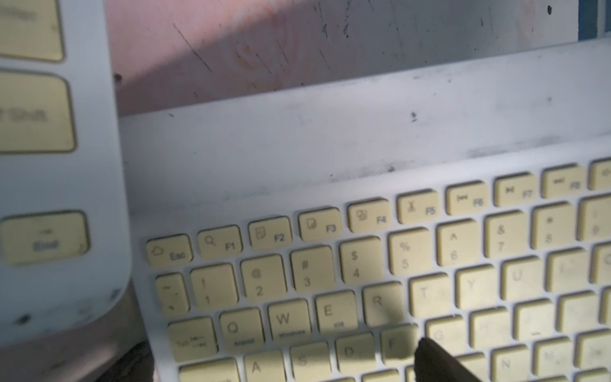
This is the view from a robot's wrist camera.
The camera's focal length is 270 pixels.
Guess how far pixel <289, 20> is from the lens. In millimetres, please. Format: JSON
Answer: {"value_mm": 107}
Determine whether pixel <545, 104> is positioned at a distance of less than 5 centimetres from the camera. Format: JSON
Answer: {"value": false}
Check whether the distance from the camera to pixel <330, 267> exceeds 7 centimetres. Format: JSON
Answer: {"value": true}
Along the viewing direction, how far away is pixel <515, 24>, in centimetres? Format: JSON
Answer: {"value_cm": 23.0}
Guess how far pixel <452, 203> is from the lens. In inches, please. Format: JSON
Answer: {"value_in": 3.6}
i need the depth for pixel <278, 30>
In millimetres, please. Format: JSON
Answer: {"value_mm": 105}
